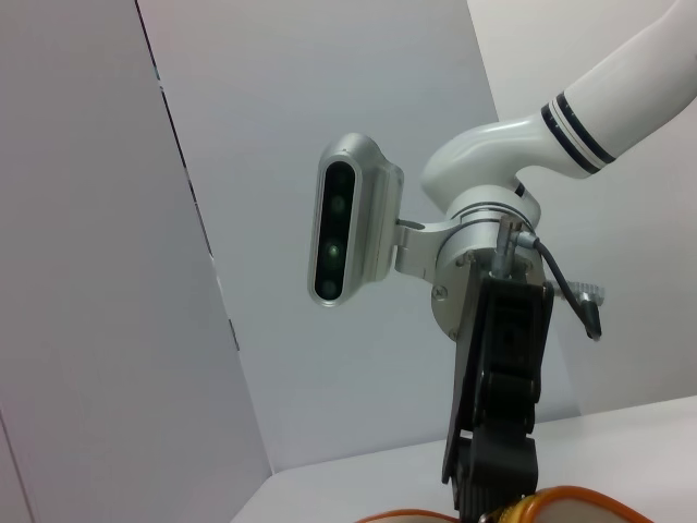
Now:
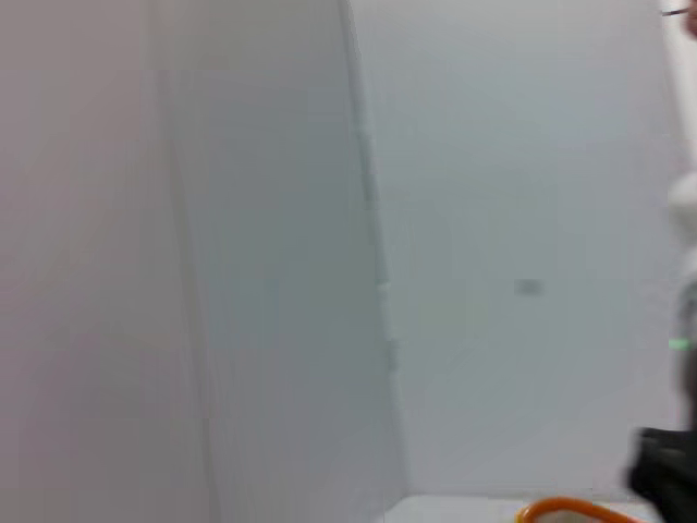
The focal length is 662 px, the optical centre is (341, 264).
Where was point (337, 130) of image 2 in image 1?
[133, 104]
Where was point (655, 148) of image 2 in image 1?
[456, 89]
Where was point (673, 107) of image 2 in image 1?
[467, 46]
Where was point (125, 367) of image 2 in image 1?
out of view
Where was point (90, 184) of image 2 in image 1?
out of view
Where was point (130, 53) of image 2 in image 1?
out of view
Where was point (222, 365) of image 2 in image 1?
[34, 391]
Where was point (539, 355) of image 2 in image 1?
[380, 308]
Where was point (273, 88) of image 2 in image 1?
[46, 65]
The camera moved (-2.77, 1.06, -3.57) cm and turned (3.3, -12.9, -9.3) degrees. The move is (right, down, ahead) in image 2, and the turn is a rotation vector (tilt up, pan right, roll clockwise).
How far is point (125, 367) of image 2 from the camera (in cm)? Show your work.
In image 1: out of view, so can't triangulate
Estimated depth ≈ 51.6 cm
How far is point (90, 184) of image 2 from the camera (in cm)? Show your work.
In image 1: out of view, so can't triangulate
Estimated depth ≈ 51.5 cm
